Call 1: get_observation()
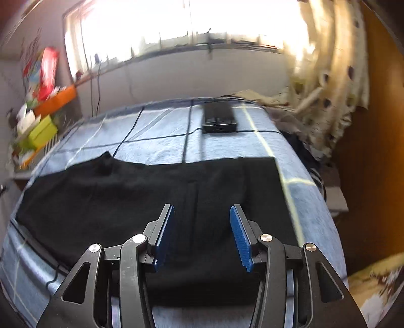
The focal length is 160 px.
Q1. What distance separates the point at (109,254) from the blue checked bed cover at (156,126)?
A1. 357 mm

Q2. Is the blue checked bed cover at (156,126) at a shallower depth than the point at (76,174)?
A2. no

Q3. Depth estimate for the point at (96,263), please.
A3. 52 mm

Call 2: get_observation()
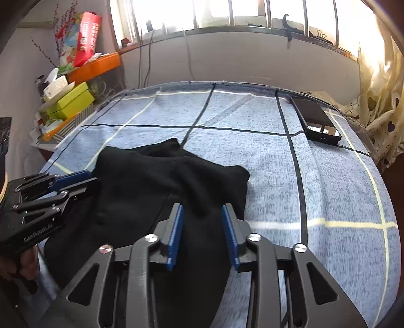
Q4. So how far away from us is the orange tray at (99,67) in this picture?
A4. 443 mm

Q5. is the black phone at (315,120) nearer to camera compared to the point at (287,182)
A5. no

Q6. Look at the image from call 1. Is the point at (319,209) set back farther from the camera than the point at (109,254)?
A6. yes

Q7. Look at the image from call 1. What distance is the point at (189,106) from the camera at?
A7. 445 mm

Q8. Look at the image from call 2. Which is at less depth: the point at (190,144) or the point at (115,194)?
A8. the point at (115,194)

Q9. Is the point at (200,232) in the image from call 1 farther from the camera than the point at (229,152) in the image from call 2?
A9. no

